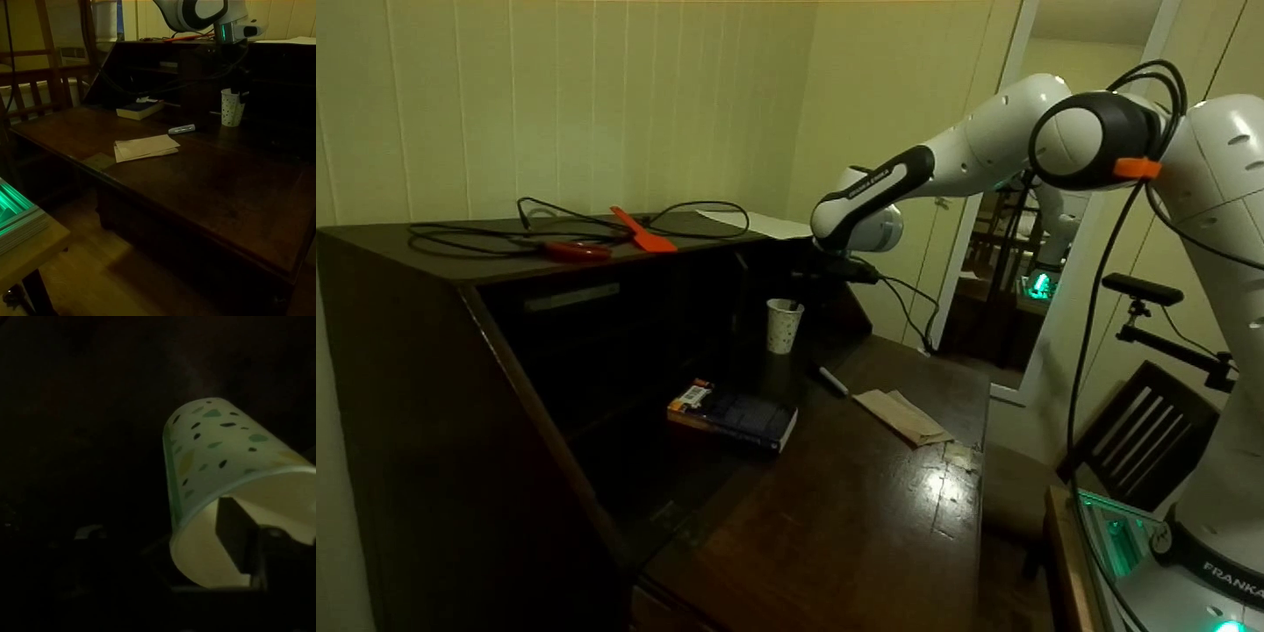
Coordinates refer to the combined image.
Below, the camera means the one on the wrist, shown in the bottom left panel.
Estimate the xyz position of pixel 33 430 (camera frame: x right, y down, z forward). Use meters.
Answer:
(-0.090, -0.032, 0.226)

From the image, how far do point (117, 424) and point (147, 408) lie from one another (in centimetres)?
2.5

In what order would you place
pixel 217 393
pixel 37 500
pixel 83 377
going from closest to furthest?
pixel 83 377, pixel 217 393, pixel 37 500

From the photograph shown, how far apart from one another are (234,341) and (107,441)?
4.30 inches

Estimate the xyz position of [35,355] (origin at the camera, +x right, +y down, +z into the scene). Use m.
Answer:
(-0.077, -0.075, 0.196)

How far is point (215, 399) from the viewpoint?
0.231 metres

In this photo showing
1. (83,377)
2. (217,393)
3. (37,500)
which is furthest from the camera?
(37,500)

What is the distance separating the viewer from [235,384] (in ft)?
0.770

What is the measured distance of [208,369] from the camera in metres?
0.224

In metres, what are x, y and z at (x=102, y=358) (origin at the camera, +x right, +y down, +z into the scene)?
(-0.036, -0.075, 0.206)

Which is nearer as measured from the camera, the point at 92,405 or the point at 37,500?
the point at 92,405

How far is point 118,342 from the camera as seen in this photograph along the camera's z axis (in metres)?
0.202

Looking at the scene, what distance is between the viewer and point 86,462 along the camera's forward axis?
251 mm

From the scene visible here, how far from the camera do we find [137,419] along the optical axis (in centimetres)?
23.6

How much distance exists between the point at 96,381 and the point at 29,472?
0.301 feet

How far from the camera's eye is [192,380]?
0.227m

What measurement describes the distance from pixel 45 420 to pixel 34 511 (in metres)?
0.090

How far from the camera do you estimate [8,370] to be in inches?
7.81

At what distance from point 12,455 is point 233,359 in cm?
17.3

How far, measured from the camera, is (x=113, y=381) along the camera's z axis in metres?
0.216

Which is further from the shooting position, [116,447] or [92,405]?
[116,447]

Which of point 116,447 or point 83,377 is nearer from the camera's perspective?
point 83,377

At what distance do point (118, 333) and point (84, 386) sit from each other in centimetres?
4.1
